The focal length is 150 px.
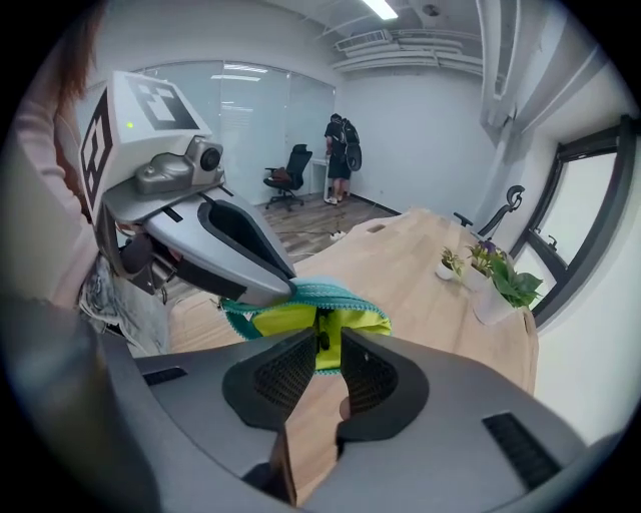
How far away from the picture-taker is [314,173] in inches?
122.15

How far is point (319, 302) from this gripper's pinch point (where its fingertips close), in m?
0.020

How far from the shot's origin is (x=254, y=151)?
6.955 ft

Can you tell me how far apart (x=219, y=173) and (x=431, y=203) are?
289.1 cm

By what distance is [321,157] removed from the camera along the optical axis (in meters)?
3.008

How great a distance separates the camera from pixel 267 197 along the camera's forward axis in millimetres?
2704

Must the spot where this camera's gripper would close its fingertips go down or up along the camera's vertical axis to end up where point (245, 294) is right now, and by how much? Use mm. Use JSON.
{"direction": "up", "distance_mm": 28}

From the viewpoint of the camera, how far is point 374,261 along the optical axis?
0.420 metres

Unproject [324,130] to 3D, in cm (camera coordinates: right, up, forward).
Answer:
(-7.8, 267.4, 270.0)

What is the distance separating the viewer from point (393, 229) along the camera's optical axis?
1.969ft

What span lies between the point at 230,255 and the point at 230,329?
22.5cm

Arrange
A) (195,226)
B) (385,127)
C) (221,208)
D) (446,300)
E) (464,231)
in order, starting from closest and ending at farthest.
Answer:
1. (195,226)
2. (221,208)
3. (446,300)
4. (464,231)
5. (385,127)

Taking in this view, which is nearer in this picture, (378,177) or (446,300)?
(446,300)

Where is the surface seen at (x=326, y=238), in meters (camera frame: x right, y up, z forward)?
(-0.020, 0.208, 1.913)

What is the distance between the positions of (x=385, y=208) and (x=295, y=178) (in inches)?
71.68

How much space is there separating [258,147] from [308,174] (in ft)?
3.888

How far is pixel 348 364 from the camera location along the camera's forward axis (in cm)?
9.2

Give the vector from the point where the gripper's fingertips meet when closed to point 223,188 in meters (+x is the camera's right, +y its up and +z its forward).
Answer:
(-0.086, 0.113, 0.007)

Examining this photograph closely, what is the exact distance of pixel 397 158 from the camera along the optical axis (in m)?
2.297

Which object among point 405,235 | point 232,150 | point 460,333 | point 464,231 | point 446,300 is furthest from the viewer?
point 232,150

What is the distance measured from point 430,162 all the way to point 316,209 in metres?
2.082

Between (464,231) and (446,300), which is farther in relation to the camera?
(464,231)

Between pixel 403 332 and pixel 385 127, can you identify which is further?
pixel 385 127

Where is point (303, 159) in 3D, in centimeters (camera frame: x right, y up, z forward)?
(-40.4, 163.4, 231.5)

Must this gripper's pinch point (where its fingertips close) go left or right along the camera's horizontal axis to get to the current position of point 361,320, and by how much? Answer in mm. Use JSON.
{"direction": "right", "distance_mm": 31}

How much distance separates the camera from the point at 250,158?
2138mm

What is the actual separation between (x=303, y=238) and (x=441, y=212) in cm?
224.8
